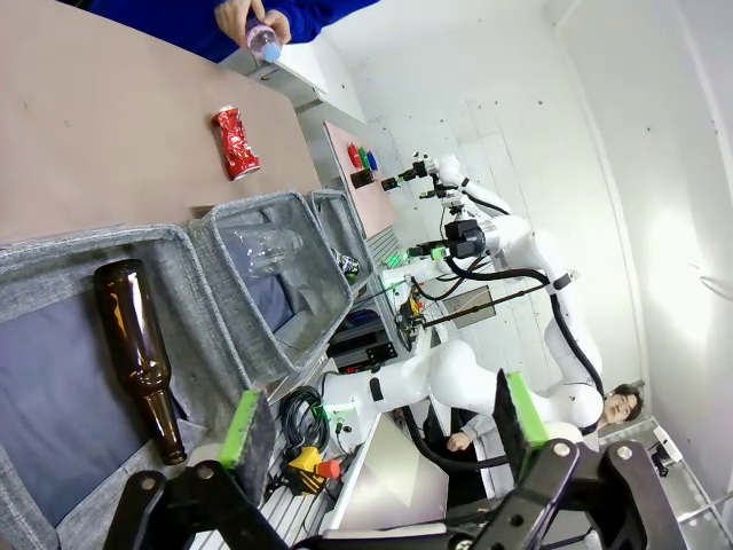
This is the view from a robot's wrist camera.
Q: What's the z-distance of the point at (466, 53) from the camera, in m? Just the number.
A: 2.96
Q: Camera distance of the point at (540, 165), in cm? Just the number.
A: 309
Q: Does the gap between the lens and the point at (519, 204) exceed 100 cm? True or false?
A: true
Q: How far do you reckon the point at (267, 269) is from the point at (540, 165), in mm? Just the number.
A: 3024
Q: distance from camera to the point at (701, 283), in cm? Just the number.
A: 199
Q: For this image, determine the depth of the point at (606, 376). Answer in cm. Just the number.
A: 347
